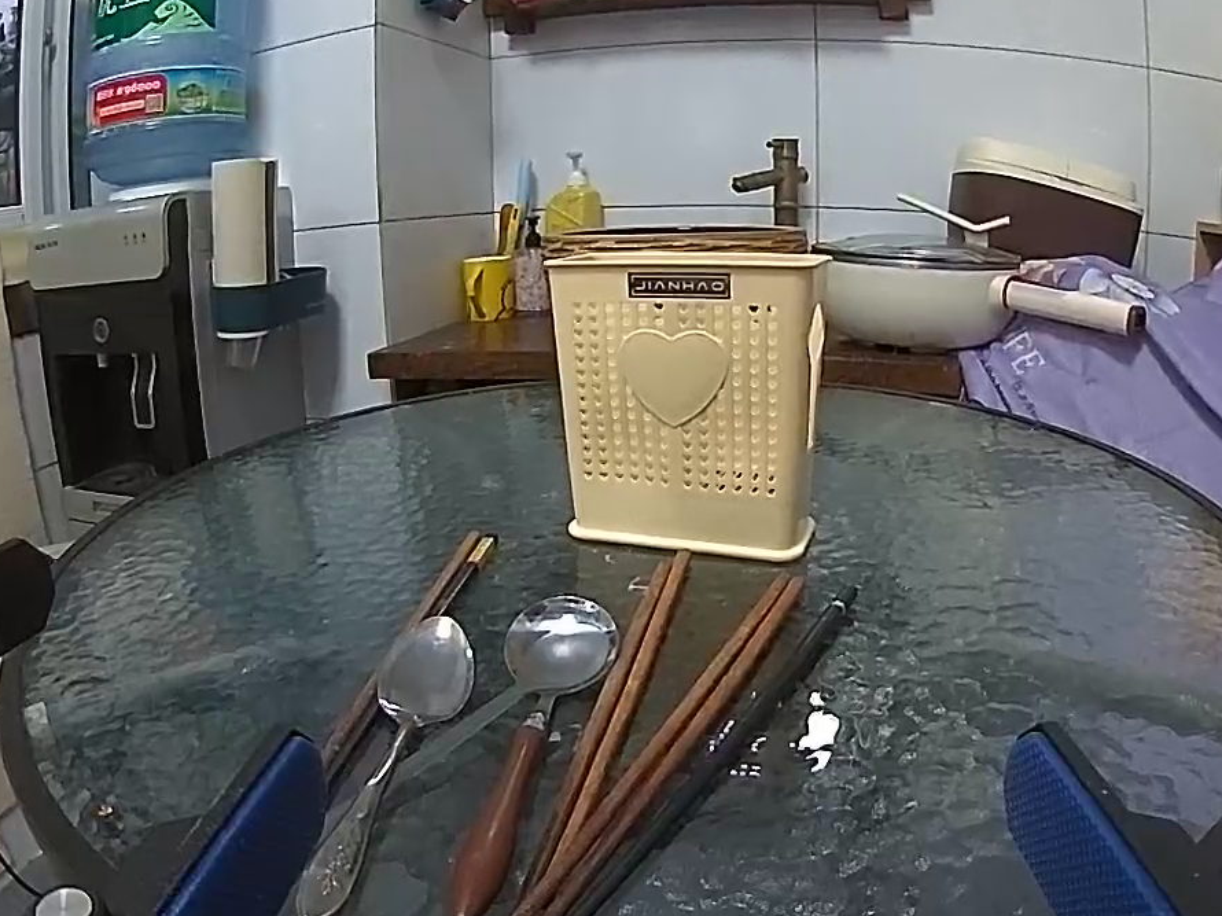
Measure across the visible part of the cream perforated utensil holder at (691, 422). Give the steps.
Actual size ≈ 13.4 cm
Edge pixels: (563, 398), (814, 408)
Apparent size = √((814 - 563)² + (408 - 398)²) = 251 px
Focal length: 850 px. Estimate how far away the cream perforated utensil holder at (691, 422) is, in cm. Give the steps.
Depth = focal length · actual size / apparent size = 850 · 13.4 / 251 = 45.4 cm
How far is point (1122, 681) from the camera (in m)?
0.318
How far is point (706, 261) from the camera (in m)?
0.403
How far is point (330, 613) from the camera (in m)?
0.402
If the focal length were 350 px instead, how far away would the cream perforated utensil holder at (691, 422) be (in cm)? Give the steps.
Depth = focal length · actual size / apparent size = 350 · 13.4 / 251 = 18.7 cm
